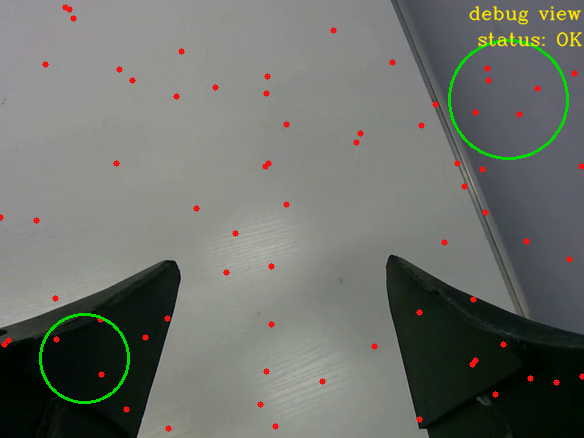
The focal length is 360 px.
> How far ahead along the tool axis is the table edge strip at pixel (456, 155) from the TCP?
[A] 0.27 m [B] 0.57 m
[A] 0.27 m
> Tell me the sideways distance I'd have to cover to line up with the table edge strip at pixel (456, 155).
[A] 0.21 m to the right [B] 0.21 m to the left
[A] 0.21 m to the right
